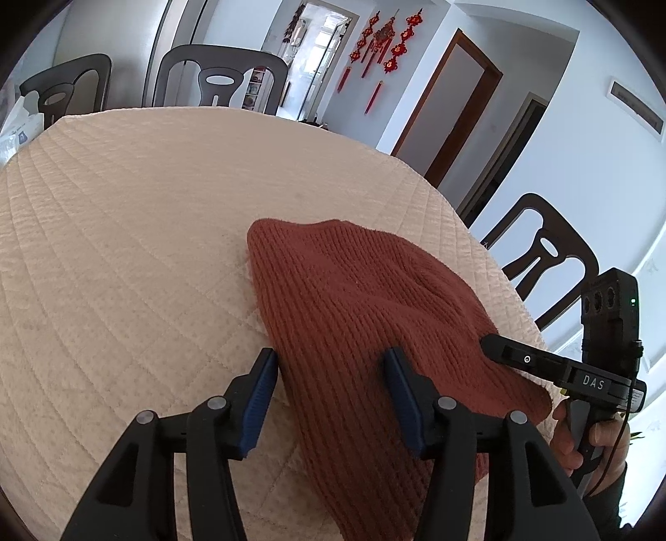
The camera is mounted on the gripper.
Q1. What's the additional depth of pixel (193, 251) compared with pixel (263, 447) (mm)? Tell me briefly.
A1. It's 64 mm farther away.

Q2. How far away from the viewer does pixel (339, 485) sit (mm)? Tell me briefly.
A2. It's about 84 mm away.

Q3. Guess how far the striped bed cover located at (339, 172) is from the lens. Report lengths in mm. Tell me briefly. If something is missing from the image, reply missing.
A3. missing

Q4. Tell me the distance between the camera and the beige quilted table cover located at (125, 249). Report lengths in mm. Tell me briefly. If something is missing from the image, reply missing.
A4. Its depth is about 142 mm.

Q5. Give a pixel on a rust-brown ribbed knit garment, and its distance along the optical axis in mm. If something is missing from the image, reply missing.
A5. (358, 307), 137 mm

